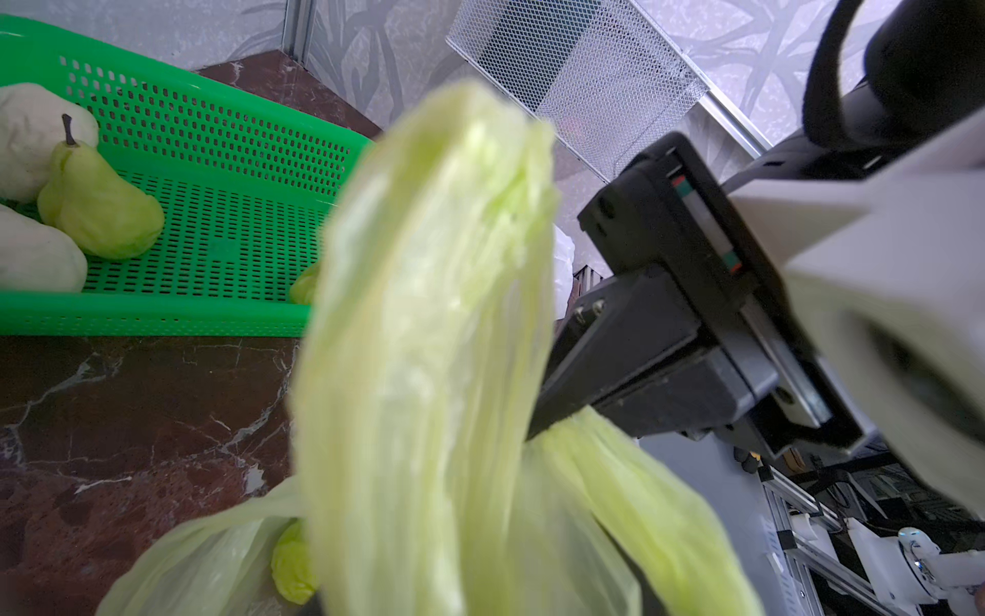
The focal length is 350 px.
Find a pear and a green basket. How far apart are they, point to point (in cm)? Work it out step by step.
Pear: pixel (97, 208), depth ≈ 28.2 cm
Green basket: pixel (244, 168), depth ≈ 42.0 cm
Difference in the image plane ≈ 8.5 cm
Depth difference = 42.0 - 28.2 = 13.8 cm
Straight-line distance = √(difference in the image plane² + depth difference²) = √(8.5² + 13.8²) = 16.2 cm
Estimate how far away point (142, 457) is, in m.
0.27
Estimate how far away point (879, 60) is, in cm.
9.9
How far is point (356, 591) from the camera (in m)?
0.06
